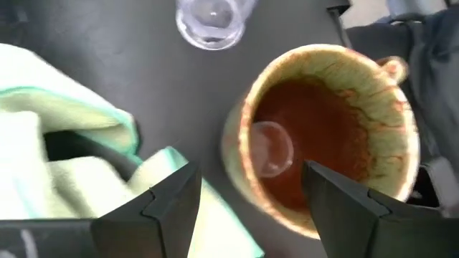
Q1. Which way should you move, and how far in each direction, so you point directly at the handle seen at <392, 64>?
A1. 0.096 m to the right, 0.045 m up

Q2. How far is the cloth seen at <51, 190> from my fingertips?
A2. approx. 0.118 m

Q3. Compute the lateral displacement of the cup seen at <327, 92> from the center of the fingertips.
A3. 0.057 m to the right

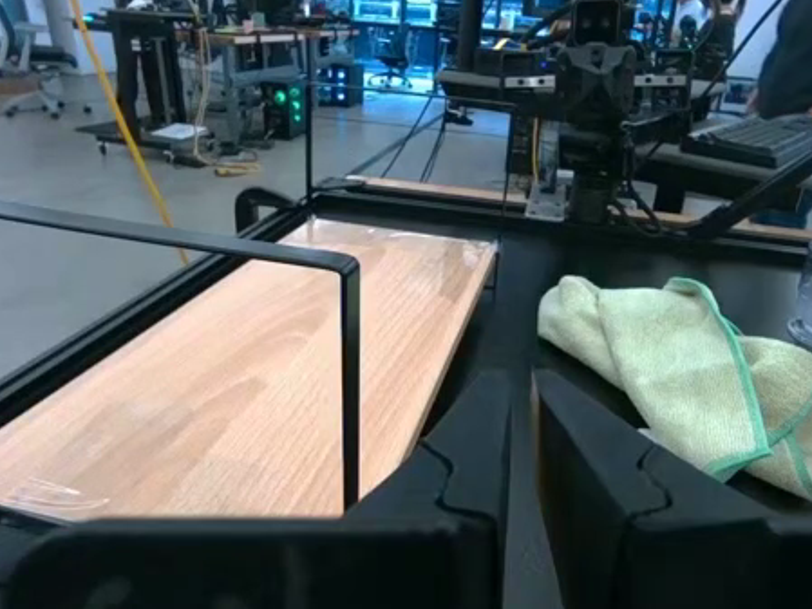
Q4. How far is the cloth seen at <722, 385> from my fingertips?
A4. approx. 0.299 m

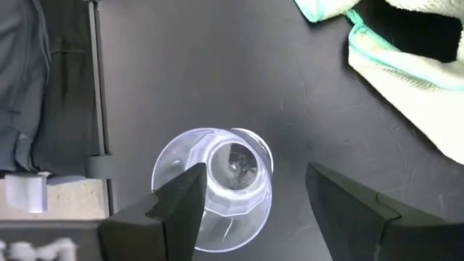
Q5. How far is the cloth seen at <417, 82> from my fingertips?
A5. approx. 0.137 m

